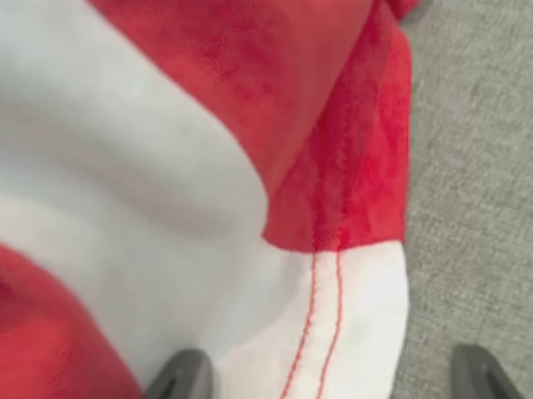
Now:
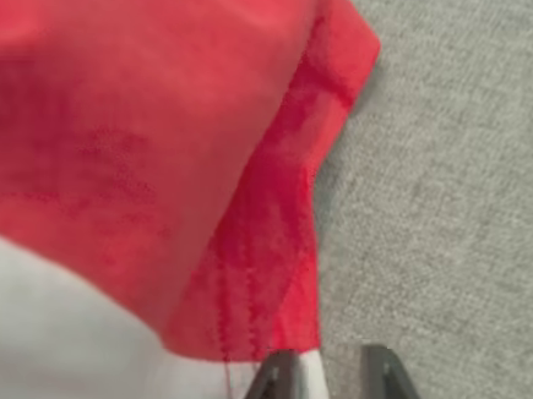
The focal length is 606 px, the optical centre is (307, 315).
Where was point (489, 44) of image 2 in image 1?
out of view
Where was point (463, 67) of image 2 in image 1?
out of view
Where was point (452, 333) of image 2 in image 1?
[512, 207]
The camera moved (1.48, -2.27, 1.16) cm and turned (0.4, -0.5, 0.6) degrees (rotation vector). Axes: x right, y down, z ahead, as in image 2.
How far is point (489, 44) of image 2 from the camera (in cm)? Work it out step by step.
Match in image 1: out of view, so can't triangulate
Estimated depth ≈ 12.7 cm
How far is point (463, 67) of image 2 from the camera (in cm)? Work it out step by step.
Match in image 1: out of view, so can't triangulate
Estimated depth ≈ 12.6 cm
